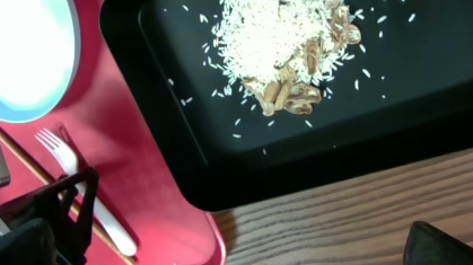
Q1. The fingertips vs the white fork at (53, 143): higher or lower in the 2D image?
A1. lower

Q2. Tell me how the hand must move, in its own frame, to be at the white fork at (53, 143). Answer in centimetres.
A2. left by 18 cm, down by 12 cm, forward by 25 cm

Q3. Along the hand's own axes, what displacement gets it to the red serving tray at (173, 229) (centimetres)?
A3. left by 6 cm, down by 19 cm, forward by 21 cm

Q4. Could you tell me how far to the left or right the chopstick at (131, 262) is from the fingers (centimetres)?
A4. left by 11 cm

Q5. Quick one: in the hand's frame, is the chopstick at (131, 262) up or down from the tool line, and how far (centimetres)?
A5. down by 25 cm

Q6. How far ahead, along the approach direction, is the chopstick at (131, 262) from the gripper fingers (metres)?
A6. about 0.21 m

